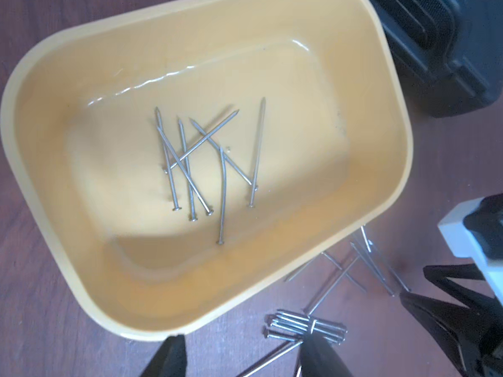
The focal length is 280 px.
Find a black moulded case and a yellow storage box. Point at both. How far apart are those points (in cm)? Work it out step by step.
Black moulded case: pixel (439, 8), depth ≈ 23.4 cm
Yellow storage box: pixel (365, 167), depth ≈ 24.5 cm
Offset in the image plane ≈ 13.5 cm
Depth offset = 24.5 - 23.4 = 1.1 cm
Straight-line distance = sqrt(offset in the image plane^2 + depth offset^2) = sqrt(13.5^2 + 1.1^2) = 13.5 cm
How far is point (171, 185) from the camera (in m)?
0.220
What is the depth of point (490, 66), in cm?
24.8
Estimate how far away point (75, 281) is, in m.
0.145
